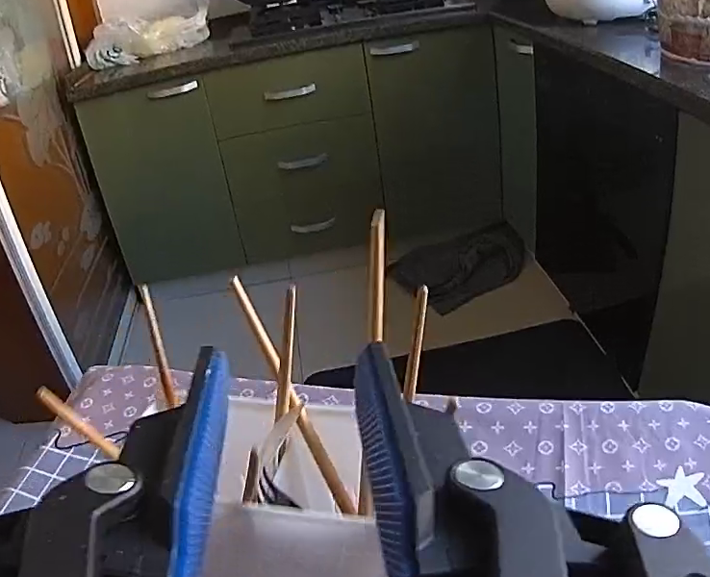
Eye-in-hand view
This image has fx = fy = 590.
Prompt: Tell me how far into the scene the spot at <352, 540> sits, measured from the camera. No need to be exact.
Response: 0.24m

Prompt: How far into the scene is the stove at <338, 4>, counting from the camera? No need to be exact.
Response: 1.80m

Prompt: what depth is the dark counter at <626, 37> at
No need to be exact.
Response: 1.13m

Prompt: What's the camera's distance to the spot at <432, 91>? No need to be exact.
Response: 1.69m

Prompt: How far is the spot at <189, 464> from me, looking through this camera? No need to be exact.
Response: 0.08m

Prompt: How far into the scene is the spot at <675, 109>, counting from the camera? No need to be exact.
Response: 0.87m

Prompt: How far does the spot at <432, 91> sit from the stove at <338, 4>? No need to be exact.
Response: 0.46m

